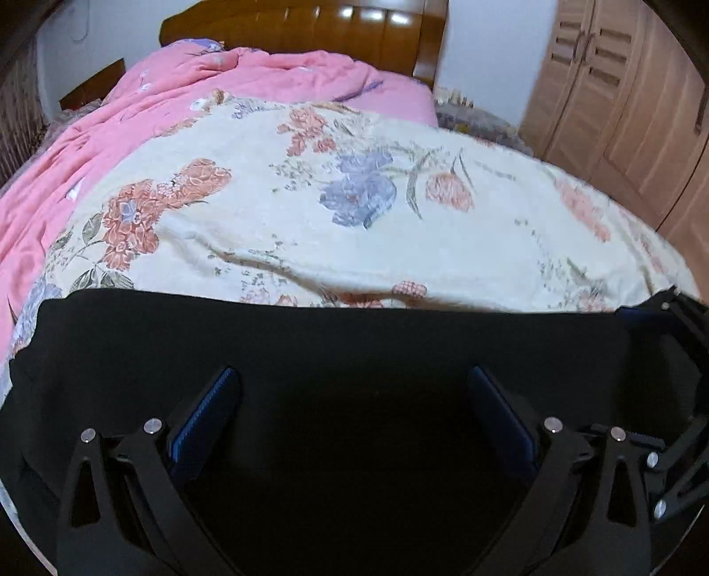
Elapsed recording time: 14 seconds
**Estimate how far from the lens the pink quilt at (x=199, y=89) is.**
Estimated at 559mm.

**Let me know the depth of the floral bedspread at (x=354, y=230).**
I'd say 185mm.

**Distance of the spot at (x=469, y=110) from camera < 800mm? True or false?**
False

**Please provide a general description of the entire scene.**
The photograph shows a bedroom viewed from a gripper-mounted camera, with the dark gripper fingers in the foreground. A piece of black fabric lies before them at the near end of a bed dressed in floral and pink bedding. A glossy brown headboard and light wooden cabinet doors are visible beyond.

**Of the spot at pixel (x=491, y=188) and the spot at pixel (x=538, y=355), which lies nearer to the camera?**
It's the spot at pixel (x=538, y=355).

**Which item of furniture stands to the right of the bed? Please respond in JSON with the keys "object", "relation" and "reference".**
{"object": "wardrobe", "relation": "to the right of", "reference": "bed"}

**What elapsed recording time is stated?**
14 seconds

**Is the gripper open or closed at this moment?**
It is open.

